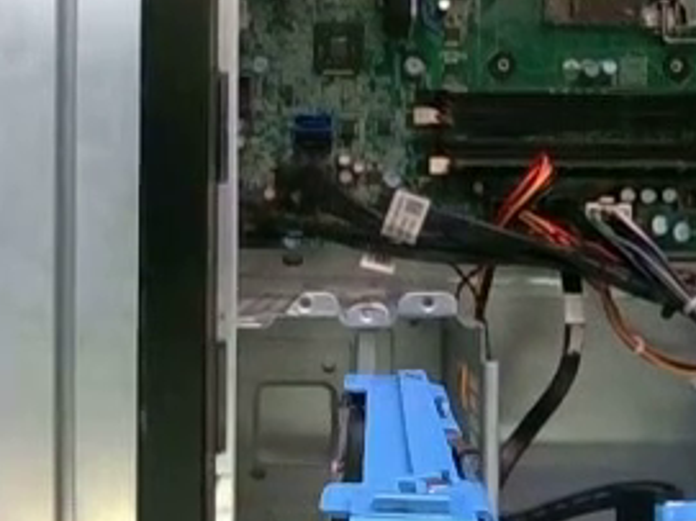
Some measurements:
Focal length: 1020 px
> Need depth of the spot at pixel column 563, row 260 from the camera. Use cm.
37.9 centimeters
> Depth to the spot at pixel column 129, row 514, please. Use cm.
45.4 centimeters
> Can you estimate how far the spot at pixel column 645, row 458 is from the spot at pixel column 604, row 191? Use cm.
12.3 centimeters
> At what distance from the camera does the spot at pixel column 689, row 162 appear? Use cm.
43.1 centimeters
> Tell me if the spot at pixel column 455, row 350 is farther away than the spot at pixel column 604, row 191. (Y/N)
N
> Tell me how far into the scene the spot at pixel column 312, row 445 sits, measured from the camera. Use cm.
45.5 centimeters
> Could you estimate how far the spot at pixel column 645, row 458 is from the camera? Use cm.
45.9 centimeters
